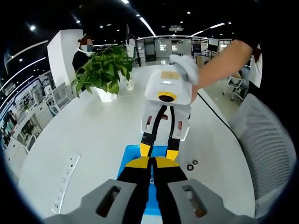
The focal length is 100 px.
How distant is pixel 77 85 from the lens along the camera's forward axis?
39.0cm

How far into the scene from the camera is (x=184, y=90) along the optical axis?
0.130 m

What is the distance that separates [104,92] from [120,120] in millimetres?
251

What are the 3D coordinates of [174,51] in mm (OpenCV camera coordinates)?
(1397, -3656, 5068)

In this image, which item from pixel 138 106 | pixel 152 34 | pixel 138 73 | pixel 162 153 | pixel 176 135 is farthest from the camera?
pixel 152 34

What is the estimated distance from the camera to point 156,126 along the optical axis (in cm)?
18.6

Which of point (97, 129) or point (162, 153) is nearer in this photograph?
point (162, 153)

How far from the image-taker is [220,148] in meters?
0.243

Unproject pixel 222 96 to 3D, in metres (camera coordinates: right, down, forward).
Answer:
(1.763, -0.384, 1.964)

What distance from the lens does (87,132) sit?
37.1cm

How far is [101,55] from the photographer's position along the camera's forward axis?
444mm

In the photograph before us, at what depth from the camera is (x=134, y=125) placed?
0.385 m

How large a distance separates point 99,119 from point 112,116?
73mm

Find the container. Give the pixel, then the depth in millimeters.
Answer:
(131,154), 248 millimeters

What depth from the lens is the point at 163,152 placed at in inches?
9.32

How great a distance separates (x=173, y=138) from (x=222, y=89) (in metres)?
3.056

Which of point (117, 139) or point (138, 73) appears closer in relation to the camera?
point (117, 139)

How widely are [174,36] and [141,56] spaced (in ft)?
8.075
